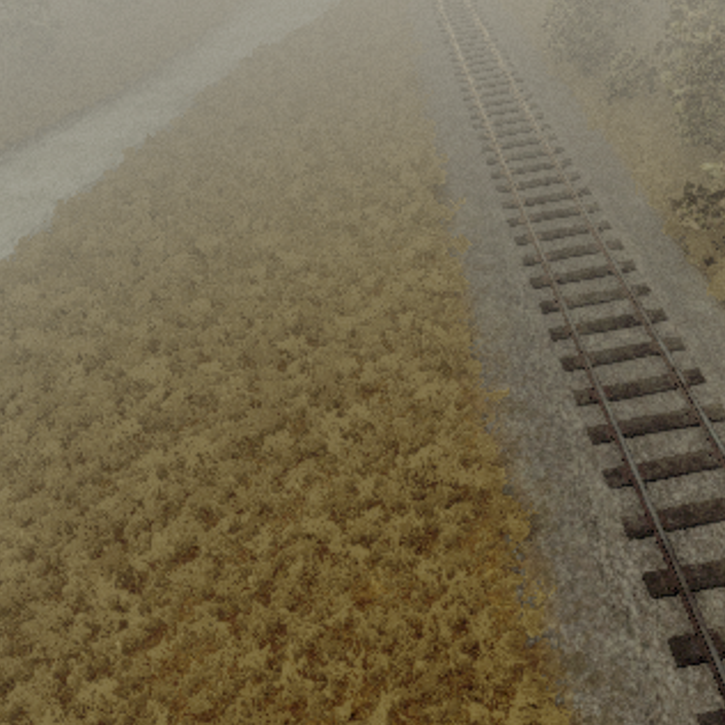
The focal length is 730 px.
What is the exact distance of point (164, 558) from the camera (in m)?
14.2

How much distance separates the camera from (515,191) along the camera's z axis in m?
20.1

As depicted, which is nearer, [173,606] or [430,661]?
[430,661]

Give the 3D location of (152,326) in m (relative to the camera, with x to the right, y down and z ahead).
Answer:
(-5.32, -1.09, 19.79)

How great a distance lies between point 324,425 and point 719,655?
8.00m

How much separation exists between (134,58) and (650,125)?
1200 inches

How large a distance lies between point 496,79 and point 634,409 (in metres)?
19.0

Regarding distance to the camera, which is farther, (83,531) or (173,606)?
(83,531)

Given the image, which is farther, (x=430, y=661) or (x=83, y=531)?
(x=83, y=531)

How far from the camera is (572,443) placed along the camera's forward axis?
1326 centimetres

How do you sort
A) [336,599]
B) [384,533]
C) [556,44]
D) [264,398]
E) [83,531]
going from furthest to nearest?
[556,44] → [264,398] → [83,531] → [384,533] → [336,599]

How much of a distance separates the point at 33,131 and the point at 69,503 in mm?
25319

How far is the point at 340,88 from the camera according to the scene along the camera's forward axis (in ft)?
100

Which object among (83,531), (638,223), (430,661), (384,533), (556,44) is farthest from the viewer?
(556,44)

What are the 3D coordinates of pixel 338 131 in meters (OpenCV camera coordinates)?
(-0.88, -8.99, 27.51)

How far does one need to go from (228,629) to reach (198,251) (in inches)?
513

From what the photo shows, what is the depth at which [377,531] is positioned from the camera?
13.4 m

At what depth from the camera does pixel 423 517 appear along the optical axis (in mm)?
13238

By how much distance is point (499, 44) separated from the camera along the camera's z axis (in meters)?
31.1

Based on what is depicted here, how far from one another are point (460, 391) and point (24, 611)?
8647 millimetres
